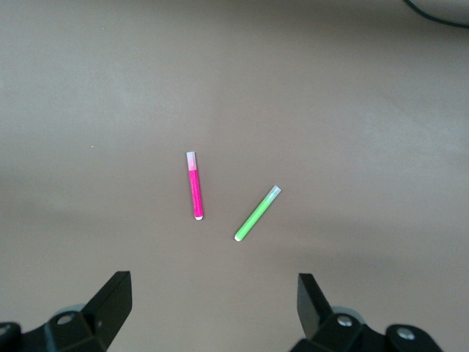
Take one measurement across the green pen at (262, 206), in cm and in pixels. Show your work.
True size: about 13.2 cm
Edge pixels: (236, 240), (278, 187)
Size in pixels = sqrt((278 - 236)^2 + (240 - 187)^2) = 68 px
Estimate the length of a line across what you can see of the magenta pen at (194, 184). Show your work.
True size: about 13.1 cm
Edge pixels: (190, 151), (199, 219)
Size in pixels = sqrt((199 - 190)^2 + (219 - 151)^2) = 69 px
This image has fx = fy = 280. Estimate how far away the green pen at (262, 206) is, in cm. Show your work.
Depth = focal length * true size / size in pixels = 280 * 13.2 / 68 = 54.4 cm
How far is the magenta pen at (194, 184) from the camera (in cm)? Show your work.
Depth = focal length * true size / size in pixels = 280 * 13.1 / 69 = 53.2 cm
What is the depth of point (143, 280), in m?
0.578
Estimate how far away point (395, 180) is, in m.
0.554
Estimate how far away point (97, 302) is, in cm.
11.9
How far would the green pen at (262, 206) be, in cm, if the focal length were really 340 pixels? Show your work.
Depth = focal length * true size / size in pixels = 340 * 13.2 / 68 = 66.0 cm
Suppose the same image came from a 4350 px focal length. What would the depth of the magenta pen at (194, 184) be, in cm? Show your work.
Depth = focal length * true size / size in pixels = 4350 * 13.1 / 69 = 825.9 cm
